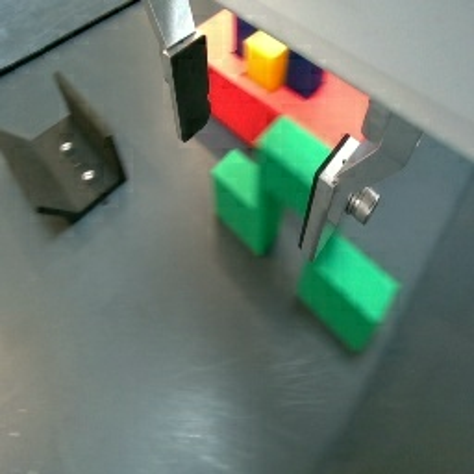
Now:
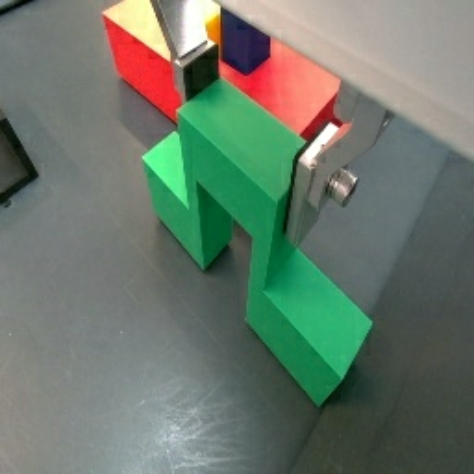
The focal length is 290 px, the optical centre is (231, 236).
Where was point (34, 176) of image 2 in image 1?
[123, 180]
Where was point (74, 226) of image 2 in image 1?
[162, 222]
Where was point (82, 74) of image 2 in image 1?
[152, 91]
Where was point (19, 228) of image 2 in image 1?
[117, 223]
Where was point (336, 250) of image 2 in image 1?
[381, 248]
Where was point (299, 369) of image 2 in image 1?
[357, 339]
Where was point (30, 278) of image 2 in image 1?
[132, 263]
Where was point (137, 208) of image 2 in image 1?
[212, 208]
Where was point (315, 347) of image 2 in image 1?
[376, 318]
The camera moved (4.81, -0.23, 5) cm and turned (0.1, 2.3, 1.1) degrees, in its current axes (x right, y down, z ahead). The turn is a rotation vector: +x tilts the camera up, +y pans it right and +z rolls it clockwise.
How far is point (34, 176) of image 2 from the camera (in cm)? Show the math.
Same point in image 1: (123, 180)
Lens distortion: small, but non-square pixels can throw off triangulation
Estimated depth ≈ 26.0 cm
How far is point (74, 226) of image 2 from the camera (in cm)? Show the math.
Same point in image 1: (162, 222)
Lens distortion: small
Corrected for the turn = (162, 222) rotated by (-0.1, -2.3, -1.1) degrees = (149, 224)
Shift in x = 149 - 74 = 75 px
Pixels from centre = 149 - 231 = -82 px
Depth = (focal length · move right - pixels from centre · move ahead) / shift = (290 · 4.81 - (-82) · 5) / 75 = (1394.9 - (-410)) / 75 = 1804.9 / 75 = 24.1 cm
